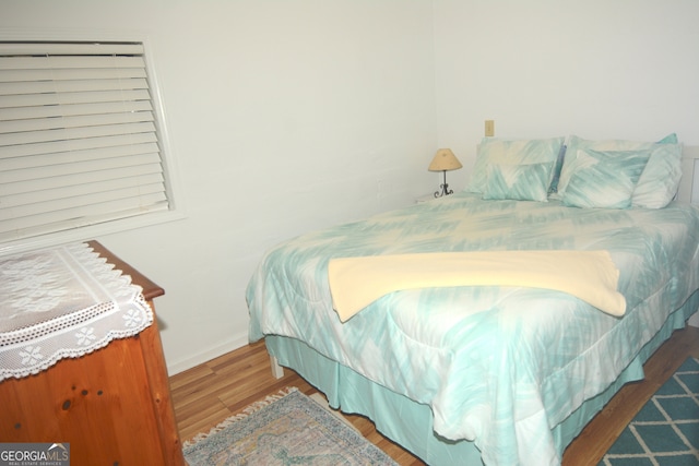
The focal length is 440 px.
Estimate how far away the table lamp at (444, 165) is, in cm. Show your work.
Edge pixels: (451, 150), (434, 197)
Actual size ≈ 37.9 cm
Size in pixels = √((451 − 434)² + (197 − 150)²) = 50 px
Distance = focal length × actual size ÷ size in pixels = 440 × 37.9 ÷ 50 = 333.5 cm
